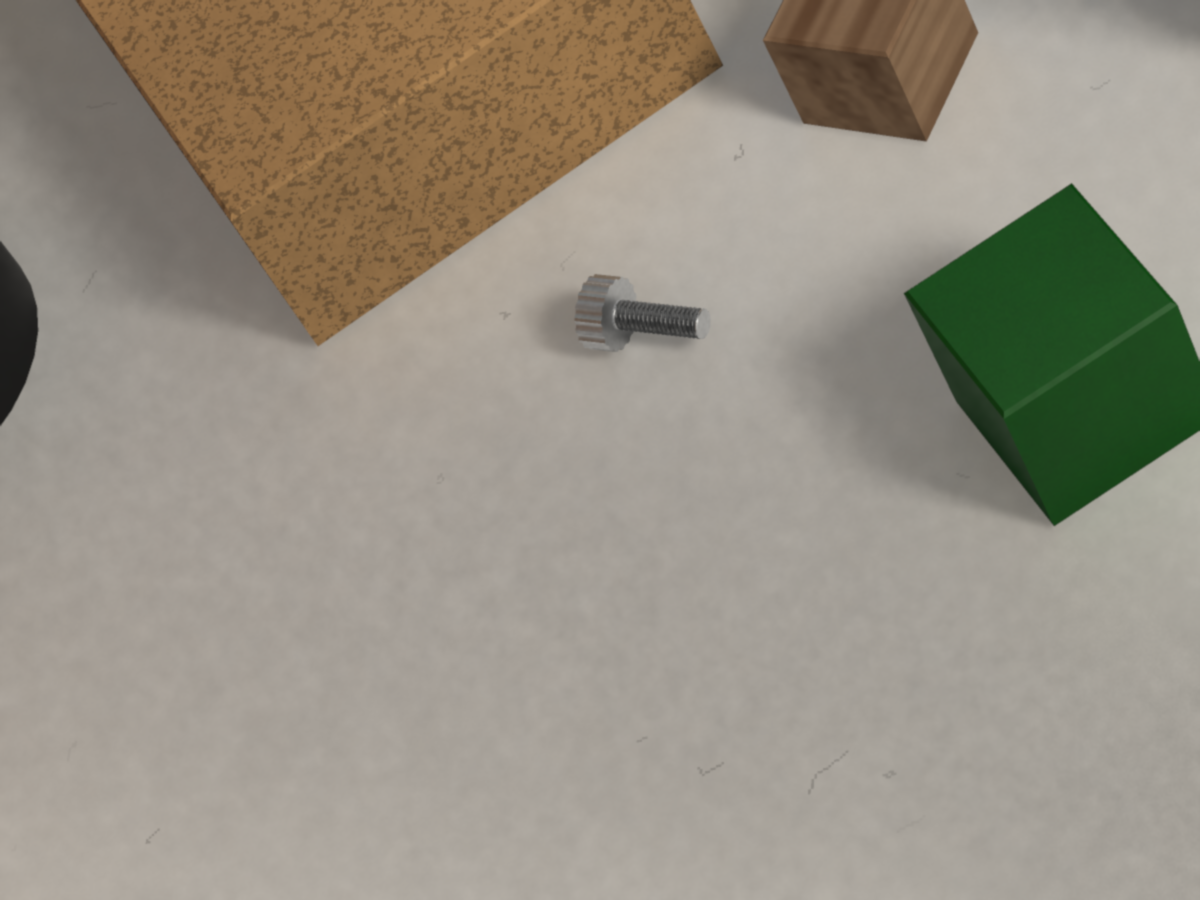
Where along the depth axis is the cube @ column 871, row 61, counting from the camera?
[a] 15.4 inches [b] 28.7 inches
b
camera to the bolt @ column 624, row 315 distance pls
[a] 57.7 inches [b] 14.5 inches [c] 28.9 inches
c
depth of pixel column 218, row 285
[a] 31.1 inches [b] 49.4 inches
a
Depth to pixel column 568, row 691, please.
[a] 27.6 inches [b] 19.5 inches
a
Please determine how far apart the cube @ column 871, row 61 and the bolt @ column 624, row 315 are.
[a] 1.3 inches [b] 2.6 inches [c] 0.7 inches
b
